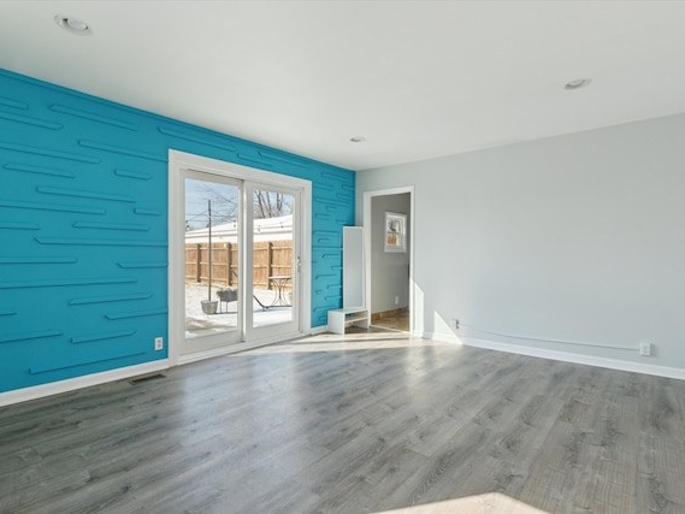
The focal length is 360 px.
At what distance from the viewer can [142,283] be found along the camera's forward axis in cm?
352

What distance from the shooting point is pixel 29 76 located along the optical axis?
2.85 metres

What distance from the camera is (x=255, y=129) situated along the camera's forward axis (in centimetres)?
404

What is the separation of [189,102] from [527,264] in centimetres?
416

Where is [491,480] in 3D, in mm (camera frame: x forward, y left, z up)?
(1939, -807, -1211)

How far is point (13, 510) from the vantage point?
1680mm

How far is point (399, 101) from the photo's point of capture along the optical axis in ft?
10.8

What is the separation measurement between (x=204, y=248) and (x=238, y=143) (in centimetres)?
135

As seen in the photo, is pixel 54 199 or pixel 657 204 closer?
pixel 54 199

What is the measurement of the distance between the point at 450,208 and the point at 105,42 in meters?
4.17

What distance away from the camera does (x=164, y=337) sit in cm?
371

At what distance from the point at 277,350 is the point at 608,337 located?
375cm

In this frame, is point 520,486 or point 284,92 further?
point 284,92

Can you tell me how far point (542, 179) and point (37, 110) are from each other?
5.11m

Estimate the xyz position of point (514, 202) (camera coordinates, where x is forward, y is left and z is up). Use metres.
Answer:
(4.51, -2.17, 0.68)

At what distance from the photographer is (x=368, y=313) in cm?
607

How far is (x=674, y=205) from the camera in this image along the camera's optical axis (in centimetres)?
358

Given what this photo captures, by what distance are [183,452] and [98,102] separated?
3.08m

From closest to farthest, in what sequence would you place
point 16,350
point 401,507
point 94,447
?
point 401,507 → point 94,447 → point 16,350

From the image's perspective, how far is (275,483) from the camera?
6.23 feet

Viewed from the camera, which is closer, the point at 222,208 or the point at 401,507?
the point at 401,507

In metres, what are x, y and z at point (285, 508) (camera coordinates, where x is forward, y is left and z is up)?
(1.71, 0.27, -1.21)

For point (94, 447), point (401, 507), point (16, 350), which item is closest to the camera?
point (401, 507)
